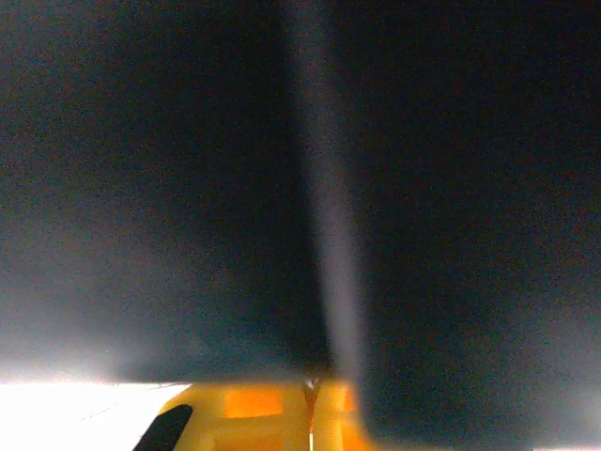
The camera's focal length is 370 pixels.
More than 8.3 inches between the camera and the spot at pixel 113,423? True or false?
false
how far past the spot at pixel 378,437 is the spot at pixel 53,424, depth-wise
2.0 inches
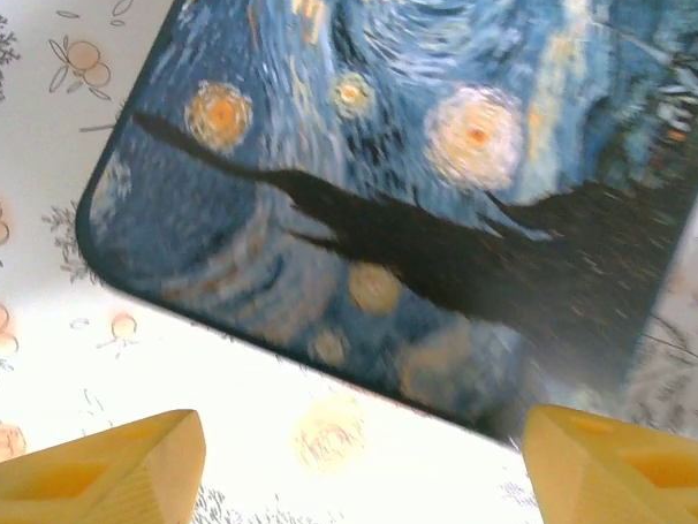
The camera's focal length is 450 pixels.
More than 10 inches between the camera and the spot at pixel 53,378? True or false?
false
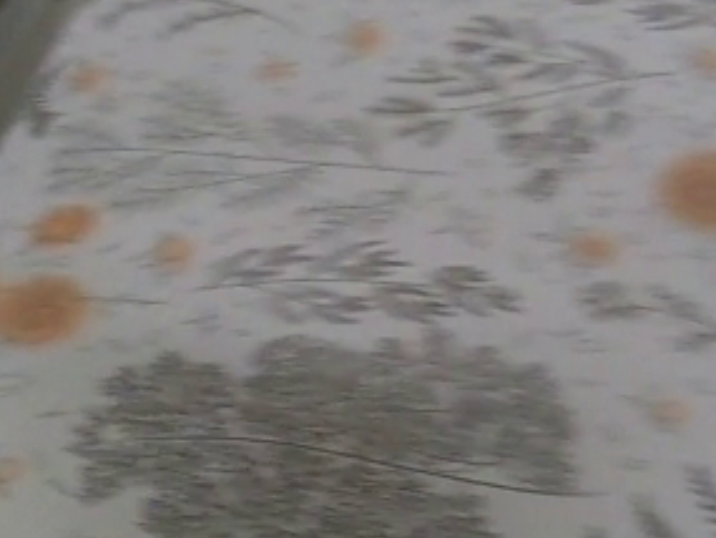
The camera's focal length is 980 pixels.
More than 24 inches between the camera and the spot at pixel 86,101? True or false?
false
